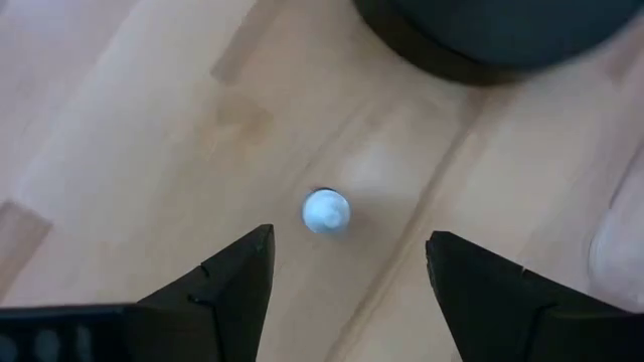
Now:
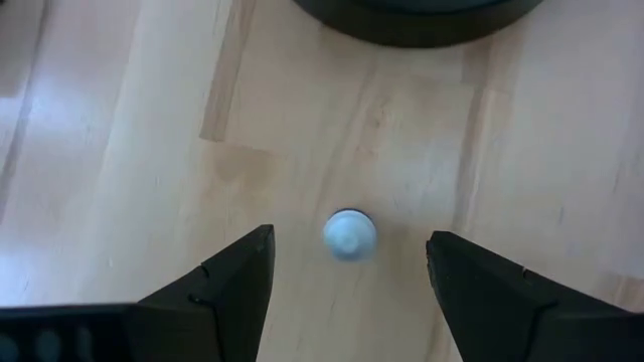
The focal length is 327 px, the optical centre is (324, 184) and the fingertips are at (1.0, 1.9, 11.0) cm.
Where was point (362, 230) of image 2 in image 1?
[343, 210]
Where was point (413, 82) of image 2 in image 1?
[417, 101]
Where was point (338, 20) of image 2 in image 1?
[376, 21]
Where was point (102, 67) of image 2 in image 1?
out of view
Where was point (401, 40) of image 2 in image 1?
[422, 63]
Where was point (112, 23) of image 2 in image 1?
out of view
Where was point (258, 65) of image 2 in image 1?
[286, 33]
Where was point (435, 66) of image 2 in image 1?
[439, 95]
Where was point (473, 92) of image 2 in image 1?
[460, 126]
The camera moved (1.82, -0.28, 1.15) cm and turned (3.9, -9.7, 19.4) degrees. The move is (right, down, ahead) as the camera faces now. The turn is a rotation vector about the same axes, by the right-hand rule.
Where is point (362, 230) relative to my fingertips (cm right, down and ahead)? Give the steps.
Match in image 1: (343, 210)
Lens distortion: small
With the camera's turn undone = (343, 210) rotated by (-3.9, 9.7, -19.4) degrees = (411, 216)
Parallax in x = 411 - 362 = 49 px
Pixels from centre = 411 - 324 = 87 px
Depth = (focal length * move right - pixels from centre * move ahead) / parallax = (327 * 1.82 - 87 * 1.15) / 49 = (595.14 - 100.05) / 49 = 495.09 / 49 = 10.1 cm
Right of the camera = (x - centre x) * depth / focal length = (362 - 324) * 10.1 / 327 = 1.2 cm
Down from the camera = (y - centre y) * depth / focal length = (230 - 184) * 10.1 / 327 = 1.4 cm
From the fingertips = (right, down, depth) - fingertips = (1.2, 1.4, 10.1) - (1.0, 1.9, 11.0) = (0.2, -0.5, -0.9) cm
Between the fingers? yes
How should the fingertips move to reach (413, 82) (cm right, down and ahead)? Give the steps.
Match in image 1: (417, 101)
Lens distortion: small
With the camera's turn undone = (417, 101) rotated by (-3.9, 9.7, -19.4) degrees = (446, 83)
Parallax in x = 446 - 413 = 33 px
Pixels from centre = 446 - 324 = 122 px
Depth = (focal length * move right - pixels from centre * move ahead) / parallax = (327 * 1.82 - 122 * 1.15) / 33 = (595.14 - 140.3) / 33 = 454.84 / 33 = 13.8 cm
Right of the camera = (x - centre x) * depth / focal length = (413 - 324) * 13.8 / 327 = 3.8 cm
Down from the camera = (y - centre y) * depth / focal length = (82 - 184) * 13.8 / 327 = -4.3 cm
From the fingertips = (right, down, depth) - fingertips = (3.8, -4.3, 13.8) - (1.0, 1.9, 11.0) = (2.8, -6.2, 2.8) cm
Between the fingers? no
